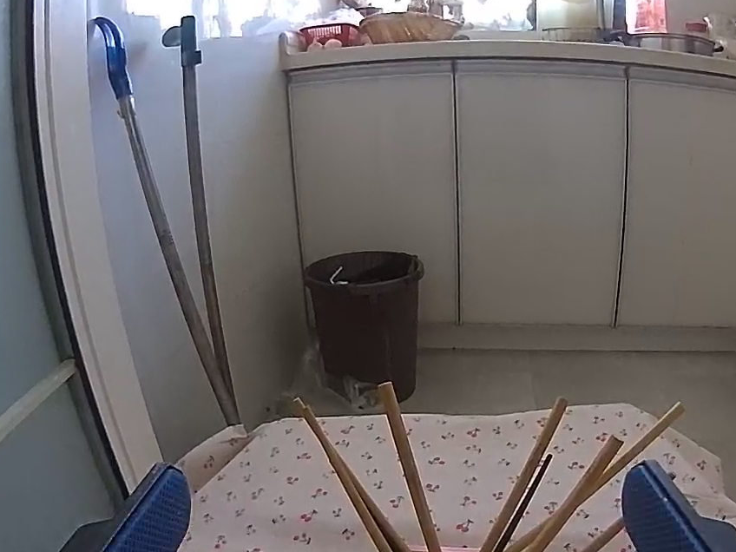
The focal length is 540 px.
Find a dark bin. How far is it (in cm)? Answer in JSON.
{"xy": [363, 292], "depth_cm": 104.1}
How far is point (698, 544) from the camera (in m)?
0.078
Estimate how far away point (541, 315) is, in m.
1.323
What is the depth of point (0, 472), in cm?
31.4
